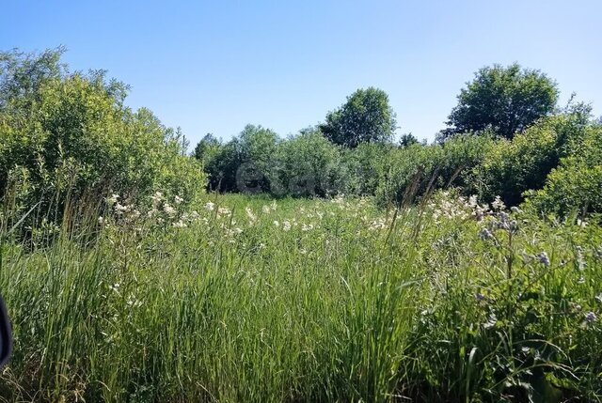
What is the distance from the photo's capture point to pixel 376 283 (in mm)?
2256

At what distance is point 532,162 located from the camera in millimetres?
9852

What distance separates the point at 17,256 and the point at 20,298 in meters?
0.36

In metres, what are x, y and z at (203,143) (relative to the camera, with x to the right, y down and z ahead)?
(-9.03, -5.41, 43.47)

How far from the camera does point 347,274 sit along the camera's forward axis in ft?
8.48

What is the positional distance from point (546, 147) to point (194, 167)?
726 cm

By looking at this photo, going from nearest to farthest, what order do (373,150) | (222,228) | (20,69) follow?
(222,228) < (20,69) < (373,150)

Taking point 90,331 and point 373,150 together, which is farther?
point 373,150

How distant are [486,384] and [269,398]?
0.98 m

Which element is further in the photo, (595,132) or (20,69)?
(20,69)

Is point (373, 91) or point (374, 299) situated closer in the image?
point (374, 299)

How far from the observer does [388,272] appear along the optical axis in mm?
2293

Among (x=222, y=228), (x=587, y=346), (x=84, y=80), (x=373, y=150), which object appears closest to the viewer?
(x=587, y=346)

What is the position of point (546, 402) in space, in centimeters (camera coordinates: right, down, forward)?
(106, 87, 202)

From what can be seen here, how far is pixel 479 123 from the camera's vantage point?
46.1 meters

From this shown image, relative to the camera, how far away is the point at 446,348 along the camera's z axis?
7.32ft

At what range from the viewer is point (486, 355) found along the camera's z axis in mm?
2076

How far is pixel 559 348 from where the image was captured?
6.61 feet

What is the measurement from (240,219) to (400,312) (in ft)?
14.5

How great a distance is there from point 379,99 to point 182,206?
154 ft

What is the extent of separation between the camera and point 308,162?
62.1 feet

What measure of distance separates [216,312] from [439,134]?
5030cm

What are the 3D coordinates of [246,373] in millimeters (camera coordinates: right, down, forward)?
(-255, 813, 2215)
